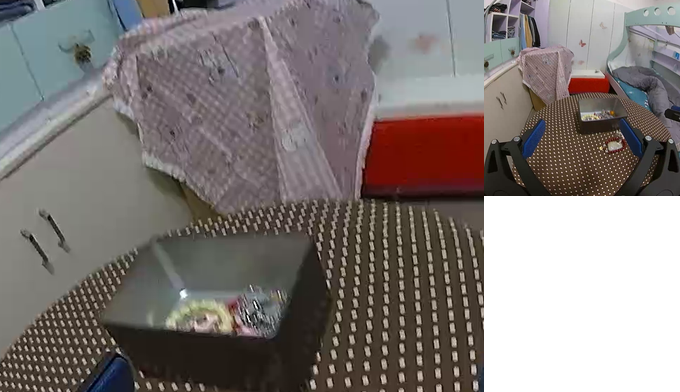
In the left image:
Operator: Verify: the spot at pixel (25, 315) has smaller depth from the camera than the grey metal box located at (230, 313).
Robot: No
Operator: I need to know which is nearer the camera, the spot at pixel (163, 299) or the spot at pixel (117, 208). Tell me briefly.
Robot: the spot at pixel (163, 299)
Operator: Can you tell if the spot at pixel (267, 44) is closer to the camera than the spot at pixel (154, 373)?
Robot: No
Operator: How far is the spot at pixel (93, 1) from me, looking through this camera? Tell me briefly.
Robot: Estimated at 117.3 cm.
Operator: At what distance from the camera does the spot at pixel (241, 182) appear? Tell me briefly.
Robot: Maybe 118.9 cm.
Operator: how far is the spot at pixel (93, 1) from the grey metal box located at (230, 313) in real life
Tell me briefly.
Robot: Around 117.2 cm.
